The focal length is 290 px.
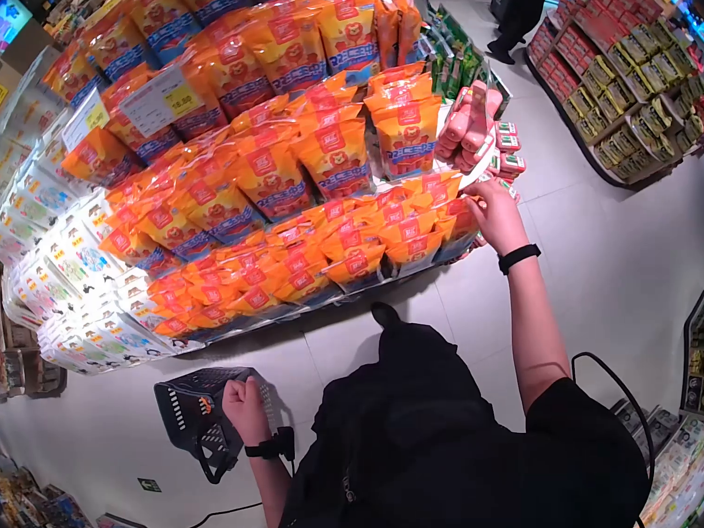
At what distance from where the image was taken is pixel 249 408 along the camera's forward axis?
17.65 inches

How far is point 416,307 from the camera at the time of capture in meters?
1.676

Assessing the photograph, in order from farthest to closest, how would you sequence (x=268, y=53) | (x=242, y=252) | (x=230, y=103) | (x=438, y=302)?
(x=438, y=302) → (x=242, y=252) → (x=230, y=103) → (x=268, y=53)

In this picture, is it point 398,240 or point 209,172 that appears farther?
point 398,240

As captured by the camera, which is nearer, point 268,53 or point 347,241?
point 268,53

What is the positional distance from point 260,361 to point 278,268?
1.226 metres

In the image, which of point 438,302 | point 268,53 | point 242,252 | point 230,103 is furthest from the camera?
point 438,302

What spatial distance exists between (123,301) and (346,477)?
0.730 m

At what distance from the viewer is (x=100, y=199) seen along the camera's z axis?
0.490m

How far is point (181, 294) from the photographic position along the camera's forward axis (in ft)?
2.014

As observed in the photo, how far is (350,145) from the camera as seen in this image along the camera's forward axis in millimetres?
502

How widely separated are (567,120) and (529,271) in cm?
258.0

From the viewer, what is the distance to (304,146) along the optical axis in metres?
0.485

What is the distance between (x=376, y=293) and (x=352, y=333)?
0.936 feet

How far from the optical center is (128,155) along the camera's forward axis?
1.475 ft

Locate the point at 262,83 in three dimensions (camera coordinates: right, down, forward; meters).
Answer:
(-0.171, -0.346, 0.454)

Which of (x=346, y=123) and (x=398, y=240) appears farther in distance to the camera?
(x=398, y=240)

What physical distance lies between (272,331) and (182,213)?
1287 millimetres

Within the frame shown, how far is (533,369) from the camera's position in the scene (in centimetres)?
37.7

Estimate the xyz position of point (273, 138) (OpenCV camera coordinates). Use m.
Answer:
(-0.145, -0.234, 0.485)

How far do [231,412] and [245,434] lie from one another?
1.93 inches

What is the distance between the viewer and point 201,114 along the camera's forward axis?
450 mm

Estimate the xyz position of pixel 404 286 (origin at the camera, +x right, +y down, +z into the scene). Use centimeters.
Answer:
(29.6, 12.8, 159.0)
